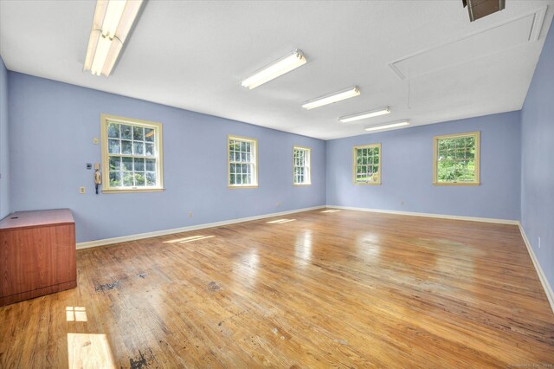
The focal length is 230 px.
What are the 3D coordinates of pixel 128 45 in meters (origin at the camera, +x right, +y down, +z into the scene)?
(-1.79, -1.67, 2.71)

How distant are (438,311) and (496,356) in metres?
0.53

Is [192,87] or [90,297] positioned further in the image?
[192,87]

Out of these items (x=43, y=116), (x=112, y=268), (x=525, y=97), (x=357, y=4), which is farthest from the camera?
(x=525, y=97)

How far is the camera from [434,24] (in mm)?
2344

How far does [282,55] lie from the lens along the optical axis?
2904 mm

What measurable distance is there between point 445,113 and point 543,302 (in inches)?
193

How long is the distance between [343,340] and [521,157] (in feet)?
20.9

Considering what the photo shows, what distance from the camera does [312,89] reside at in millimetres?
4051

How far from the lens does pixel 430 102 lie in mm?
4812

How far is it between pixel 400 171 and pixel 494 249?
409 cm

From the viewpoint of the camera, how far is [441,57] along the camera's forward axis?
9.80 ft

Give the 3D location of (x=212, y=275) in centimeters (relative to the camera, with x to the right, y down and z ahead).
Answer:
(-80, 112, 279)

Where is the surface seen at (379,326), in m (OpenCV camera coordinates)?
(0.80, 1.12, 1.77)

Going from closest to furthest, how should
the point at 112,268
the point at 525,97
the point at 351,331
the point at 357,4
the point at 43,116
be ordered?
the point at 351,331, the point at 357,4, the point at 112,268, the point at 43,116, the point at 525,97

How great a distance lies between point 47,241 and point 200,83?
2907 millimetres

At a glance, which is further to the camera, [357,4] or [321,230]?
[321,230]

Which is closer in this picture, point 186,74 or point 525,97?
point 186,74

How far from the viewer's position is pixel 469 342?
158 centimetres

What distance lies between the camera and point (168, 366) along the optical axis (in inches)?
55.0

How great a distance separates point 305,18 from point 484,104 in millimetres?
5103

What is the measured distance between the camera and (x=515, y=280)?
2.55 m

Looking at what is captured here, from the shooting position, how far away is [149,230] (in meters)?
4.64
